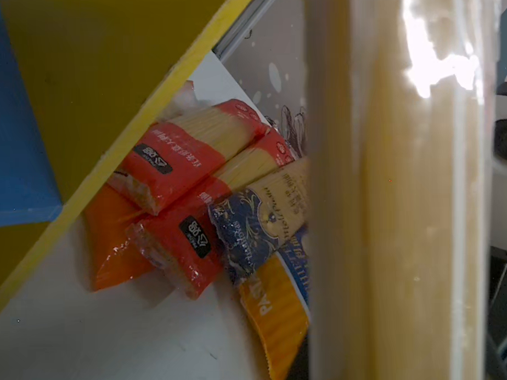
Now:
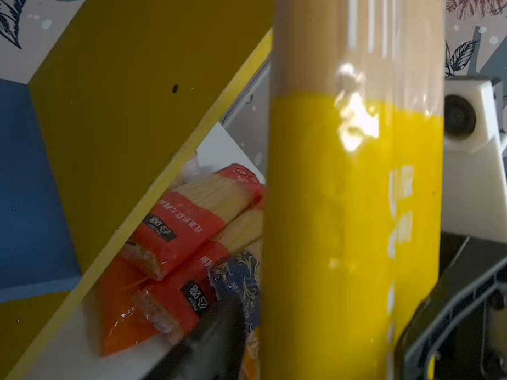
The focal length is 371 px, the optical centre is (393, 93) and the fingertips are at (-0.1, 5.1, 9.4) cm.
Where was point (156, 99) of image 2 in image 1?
[149, 0]
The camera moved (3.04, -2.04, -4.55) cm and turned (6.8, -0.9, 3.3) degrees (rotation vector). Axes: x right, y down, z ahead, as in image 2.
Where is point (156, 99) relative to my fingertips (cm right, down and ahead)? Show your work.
Same point in image 1: (149, 0)
Lens distortion: small, but non-square pixels can throw off triangulation
Depth by eye: about 26.0 cm
Right of the camera = (x - centre x) * depth / focal length = (156 - 393) * 26.0 / 371 = -16.6 cm
Down from the camera = (y - centre y) * depth / focal length = (99 - 93) * 26.0 / 371 = 0.4 cm
From the fingertips = (right, down, depth) - fingertips = (-16.6, 0.4, 26.0) - (-0.1, 5.1, 9.4) = (-16.5, -4.7, 16.6) cm
Is that point where the fingertips would close? no
